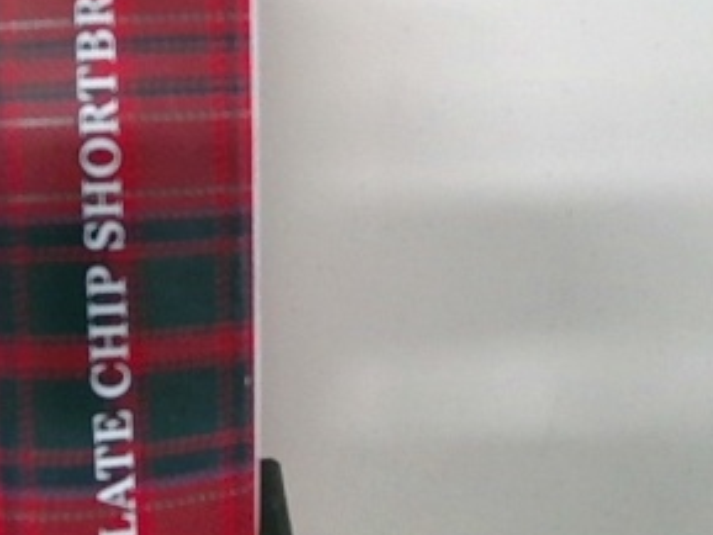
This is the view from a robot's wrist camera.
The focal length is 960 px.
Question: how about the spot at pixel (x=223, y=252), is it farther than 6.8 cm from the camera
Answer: Yes.

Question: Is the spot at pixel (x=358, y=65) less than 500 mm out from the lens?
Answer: Yes.

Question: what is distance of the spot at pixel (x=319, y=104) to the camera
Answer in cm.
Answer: 20.3 cm.

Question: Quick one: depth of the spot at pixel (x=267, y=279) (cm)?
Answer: 20.9 cm.

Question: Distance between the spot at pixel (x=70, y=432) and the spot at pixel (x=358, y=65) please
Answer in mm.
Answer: 120 mm.

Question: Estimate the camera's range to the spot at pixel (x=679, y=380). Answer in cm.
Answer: 24.0 cm.

